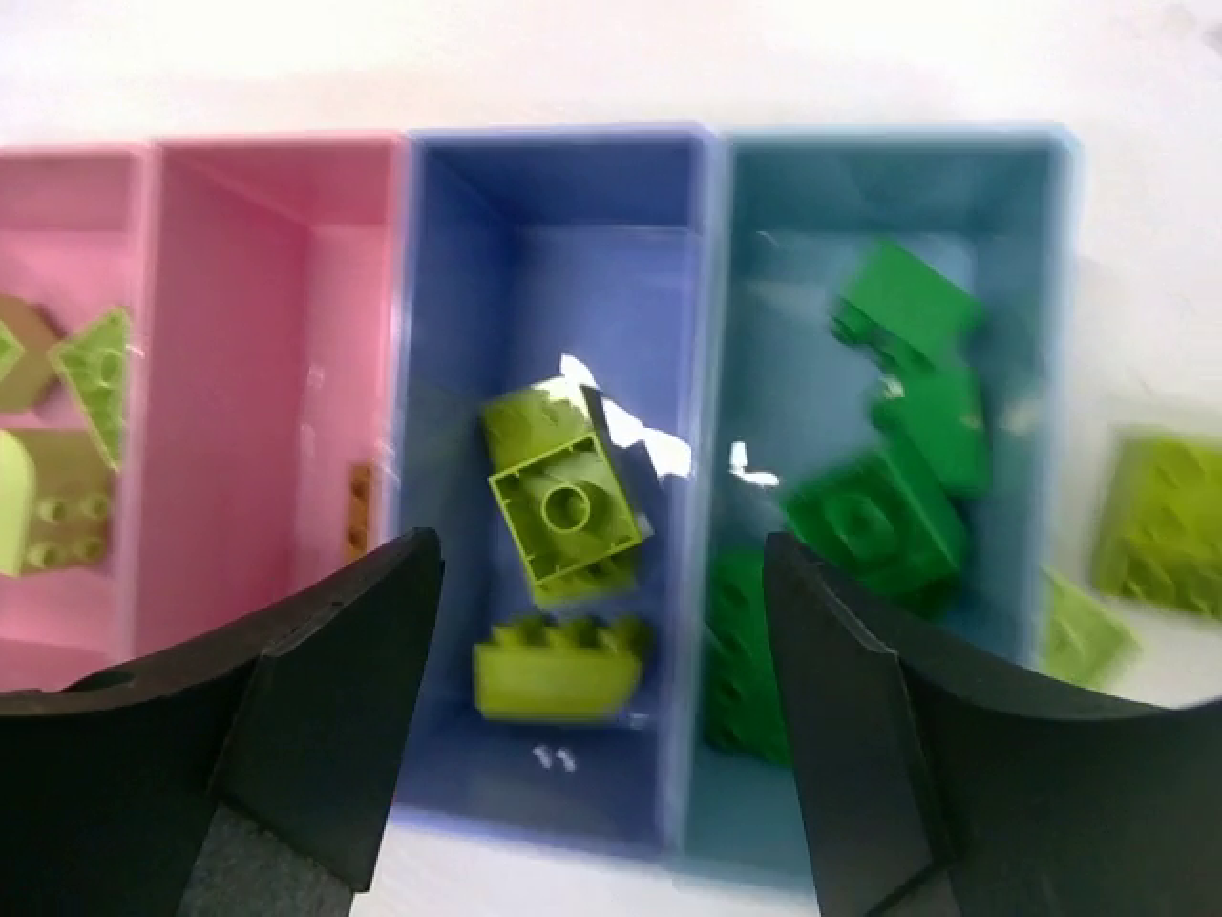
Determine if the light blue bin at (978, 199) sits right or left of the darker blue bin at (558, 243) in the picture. right
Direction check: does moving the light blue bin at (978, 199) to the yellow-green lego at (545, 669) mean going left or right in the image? left
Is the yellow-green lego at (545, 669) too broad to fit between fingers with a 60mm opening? no
